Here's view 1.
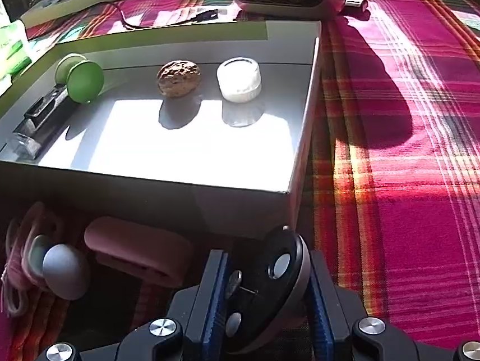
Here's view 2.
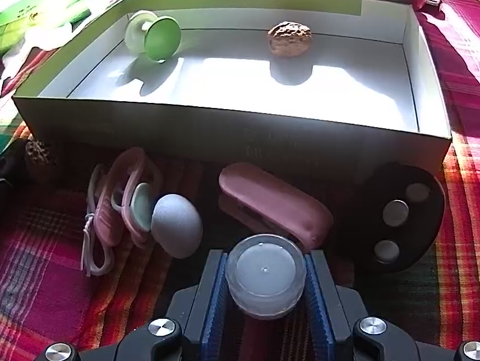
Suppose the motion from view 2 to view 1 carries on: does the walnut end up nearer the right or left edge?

left

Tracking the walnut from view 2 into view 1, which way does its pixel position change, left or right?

left

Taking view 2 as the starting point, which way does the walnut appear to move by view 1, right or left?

left

